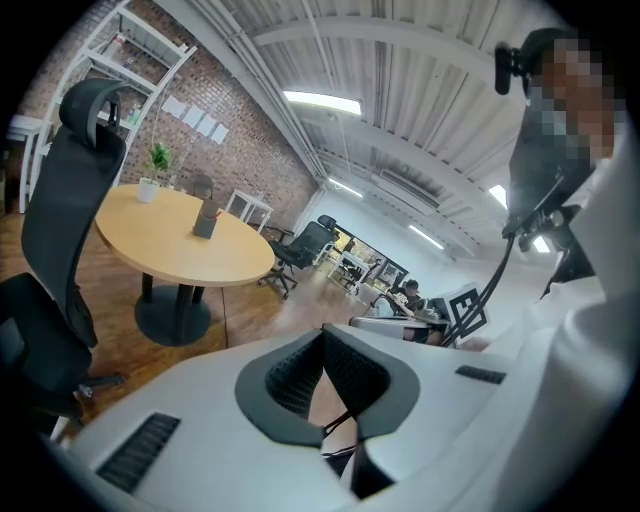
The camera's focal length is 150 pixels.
distance from camera to the spot at pixel x=238, y=155? Roughly is fine. Reply in plain English.
Seen from the camera, the spot at pixel x=238, y=155 lies at a depth of 232 cm.
Assess if the spot at pixel x=361, y=242 is at a larger distance from the camera than the spot at pixel x=414, y=228. Answer yes or no.
Yes.
The spot at pixel x=430, y=247 farther than the spot at pixel x=235, y=261 by? Roughly is fine. Reply in plain English.
Along the optical axis, the spot at pixel x=430, y=247 is offset behind the spot at pixel x=235, y=261 by 371 cm.
Give me the depth of the spot at pixel x=306, y=164. Roughly is fine. Reply in plain English.
Relative to the camera, the spot at pixel x=306, y=164 sits at a depth of 415 cm.
What's the distance from my viewpoint to the spot at pixel x=293, y=177? Roughly is fine. Reply in plain English.
The camera depth at the spot at pixel x=293, y=177 is 413 cm.
